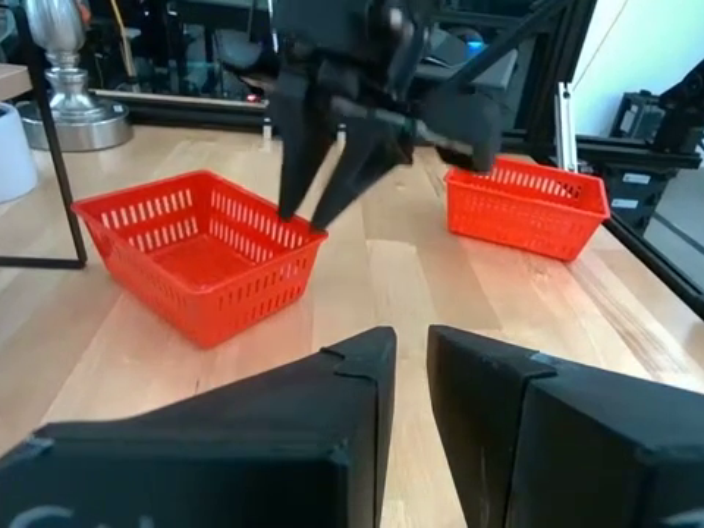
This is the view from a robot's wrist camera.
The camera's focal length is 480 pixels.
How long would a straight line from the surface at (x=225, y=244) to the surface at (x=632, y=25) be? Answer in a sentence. As the crow flies, the surface at (x=225, y=244) to the surface at (x=632, y=25) is 380.2 cm.
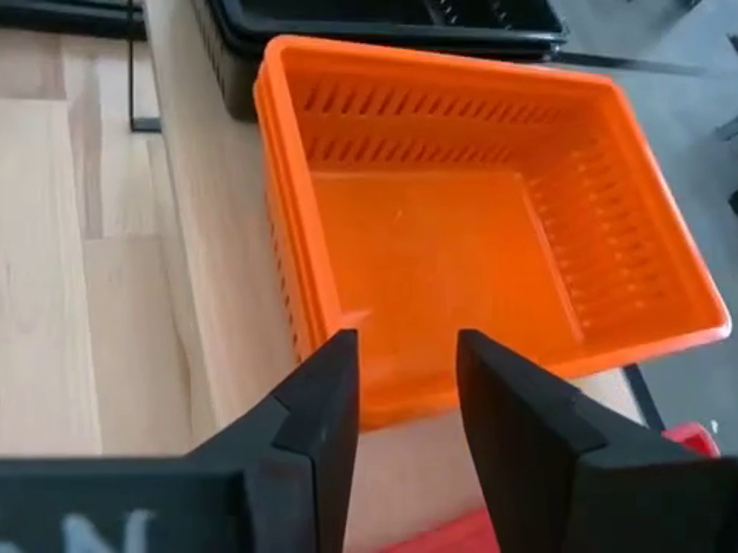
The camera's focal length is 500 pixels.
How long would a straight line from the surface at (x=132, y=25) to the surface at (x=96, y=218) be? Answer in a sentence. As the crow flies, the surface at (x=132, y=25) to the surface at (x=96, y=218) is 16.2 cm.
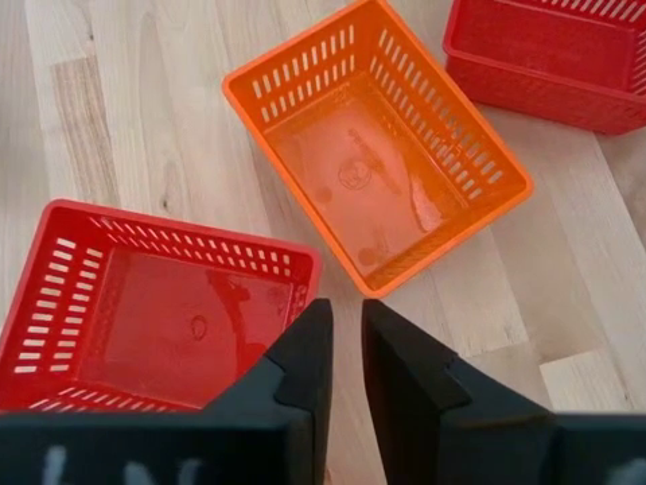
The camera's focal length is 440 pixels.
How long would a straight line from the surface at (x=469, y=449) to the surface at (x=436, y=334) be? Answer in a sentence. As the crow flies, the surface at (x=469, y=449) to the surface at (x=436, y=334) is 22.9 cm.
